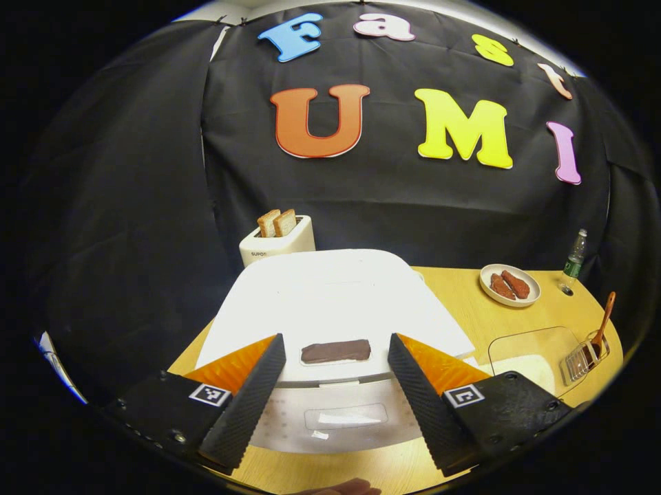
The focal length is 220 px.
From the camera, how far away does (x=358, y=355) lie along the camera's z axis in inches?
6.16

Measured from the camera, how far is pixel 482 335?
324mm

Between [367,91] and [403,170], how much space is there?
0.285m

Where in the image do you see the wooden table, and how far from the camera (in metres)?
(457, 309), 0.410 metres

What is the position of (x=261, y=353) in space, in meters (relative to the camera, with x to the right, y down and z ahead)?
(-0.045, 0.077, 0.121)

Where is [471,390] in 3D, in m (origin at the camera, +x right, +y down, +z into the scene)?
(0.059, 0.070, 0.060)

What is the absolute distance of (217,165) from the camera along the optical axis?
0.609 m

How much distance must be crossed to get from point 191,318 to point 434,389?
0.835 metres

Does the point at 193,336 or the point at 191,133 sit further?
the point at 193,336

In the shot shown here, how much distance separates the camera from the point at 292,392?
0.118m

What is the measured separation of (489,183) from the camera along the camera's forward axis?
51.2 cm

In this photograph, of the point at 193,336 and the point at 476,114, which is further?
the point at 193,336

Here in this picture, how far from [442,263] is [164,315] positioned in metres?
0.940

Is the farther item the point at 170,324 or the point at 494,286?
the point at 170,324

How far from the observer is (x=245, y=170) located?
0.582 metres

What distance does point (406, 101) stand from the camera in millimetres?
457

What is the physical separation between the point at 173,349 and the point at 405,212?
3.121 ft

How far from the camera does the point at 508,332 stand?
0.306 m
